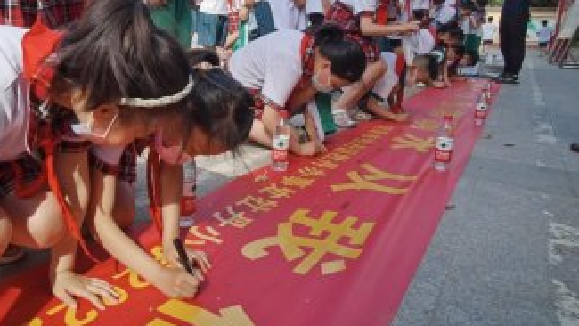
**I want to know how far the white headband is from the camera.
a: 163.6 centimetres b: 48.1 centimetres c: 88.7 centimetres**
c

**How much distance separates the camera from the water bottle at pixel (189, 195)?
a: 151.0 centimetres b: 32.2 centimetres c: 69.8 centimetres**
a

**Of the red neckerchief at pixel (40, 120) and the point at (209, 104), which has the smaller depth?
a: the point at (209, 104) b: the red neckerchief at pixel (40, 120)**
b

**Need depth of the point at (141, 104) from the camera.
a: 160.6 centimetres b: 88.1 centimetres**
b

**Guess how far the point at (97, 84) is from the lens.
a: 25.7 centimetres b: 158.2 centimetres c: 86.4 centimetres d: 47.1 centimetres**
c

**Camera distance of the point at (120, 47)?
a: 27.3 centimetres b: 84.5 centimetres c: 15.5 centimetres d: 48.0 centimetres**
b

**Based on this photo, what's the distance between the white headband at pixel (159, 98) and the water bottle at pixel (189, 195)?
a: 151.4 centimetres b: 100.1 centimetres c: 228.9 centimetres d: 66.2 centimetres**
d

**Say how far the point at (209, 104) is from the red neckerchief at pixel (40, 120).
a: 8.4 centimetres b: 4.2 centimetres c: 33.7 centimetres d: 16.9 centimetres**
c

